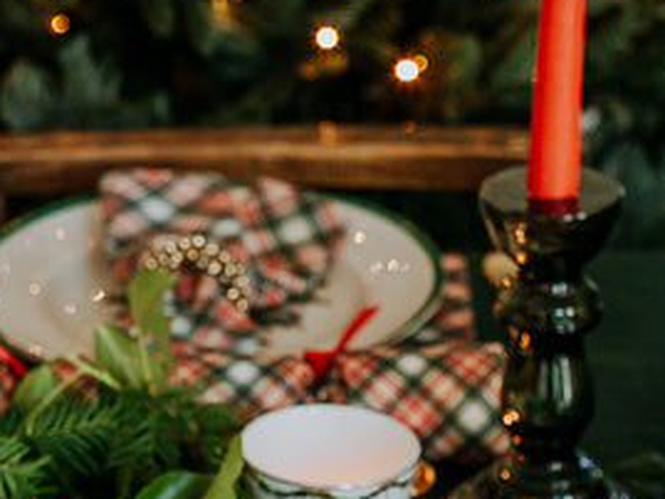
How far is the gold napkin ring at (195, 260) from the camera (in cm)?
123.1
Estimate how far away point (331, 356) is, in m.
1.123
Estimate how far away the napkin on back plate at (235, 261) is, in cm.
126.9
